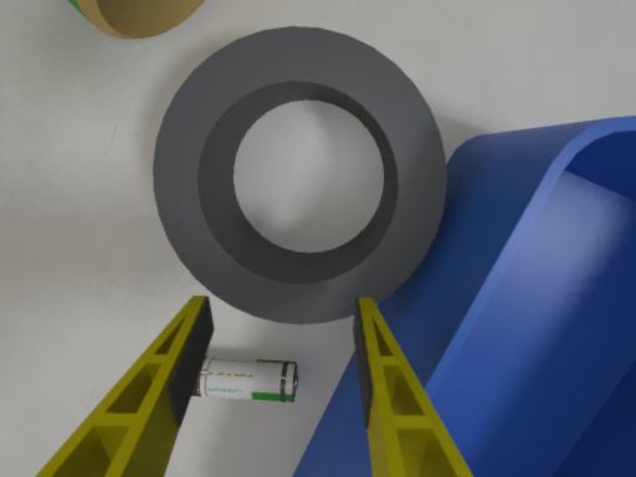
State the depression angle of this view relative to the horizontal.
76 deg

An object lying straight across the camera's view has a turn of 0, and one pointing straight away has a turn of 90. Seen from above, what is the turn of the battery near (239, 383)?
2 deg

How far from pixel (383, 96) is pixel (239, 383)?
0.154m

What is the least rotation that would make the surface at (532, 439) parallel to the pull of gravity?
90 deg

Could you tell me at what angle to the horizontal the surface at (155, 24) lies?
90 deg

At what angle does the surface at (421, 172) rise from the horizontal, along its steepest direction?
0 deg

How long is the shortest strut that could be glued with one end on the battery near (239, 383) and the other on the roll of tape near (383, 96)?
0.042m

